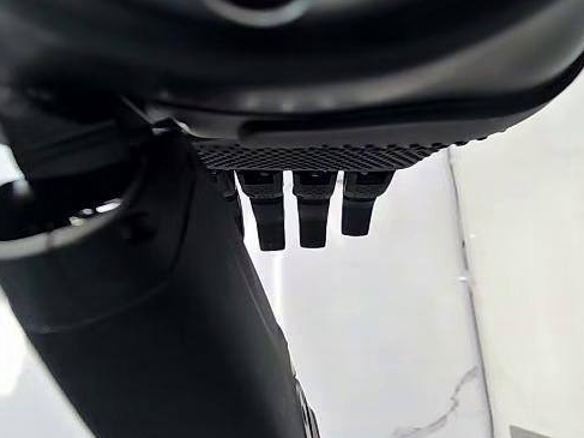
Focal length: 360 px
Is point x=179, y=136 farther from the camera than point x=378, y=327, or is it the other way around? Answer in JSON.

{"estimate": "point x=378, y=327"}

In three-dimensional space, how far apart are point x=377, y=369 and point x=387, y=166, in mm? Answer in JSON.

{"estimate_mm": 417}

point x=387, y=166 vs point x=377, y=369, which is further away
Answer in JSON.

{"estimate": "point x=377, y=369"}

